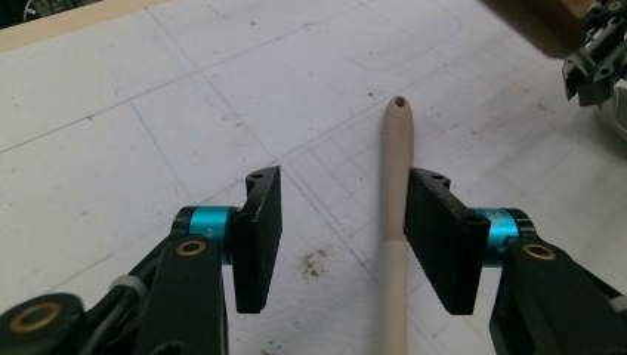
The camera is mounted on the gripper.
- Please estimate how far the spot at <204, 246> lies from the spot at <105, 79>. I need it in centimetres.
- ~29.0 centimetres
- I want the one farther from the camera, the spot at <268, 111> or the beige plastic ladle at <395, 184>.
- the spot at <268, 111>
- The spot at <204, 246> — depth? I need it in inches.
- ~2.7 inches
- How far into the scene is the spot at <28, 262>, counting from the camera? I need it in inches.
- ~7.6 inches
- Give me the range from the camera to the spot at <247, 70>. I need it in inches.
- ~11.6 inches
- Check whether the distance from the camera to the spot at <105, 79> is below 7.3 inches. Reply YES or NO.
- NO
